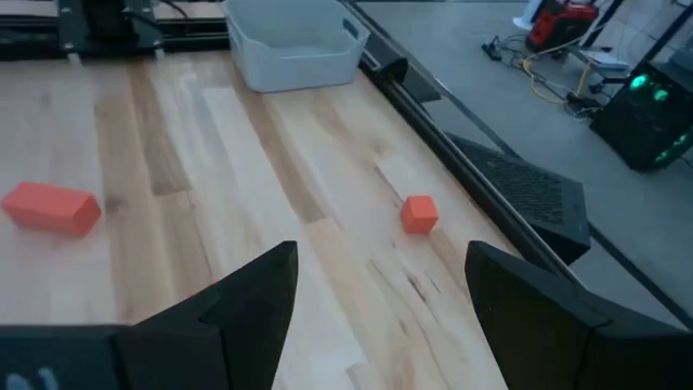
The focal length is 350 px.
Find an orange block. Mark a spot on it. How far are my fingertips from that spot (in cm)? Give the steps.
Where the fingertips would meet: at (385, 257), depth ≈ 10.9 cm
Orange block: at (44, 206), depth ≈ 30.4 cm
Forward = object depth − fingertip depth = 30.4 − 10.9 = 19.5 cm
Right of the fingertips ≈ -27.8 cm
Down from the fingertips ≈ -1.0 cm
Total distance = √(forward² + right² + down²) = √(19.5² + (-27.8)² + (-1.0)²) = 34.0 cm
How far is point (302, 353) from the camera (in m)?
0.29
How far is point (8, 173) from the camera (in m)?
0.35
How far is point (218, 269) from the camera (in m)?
0.33
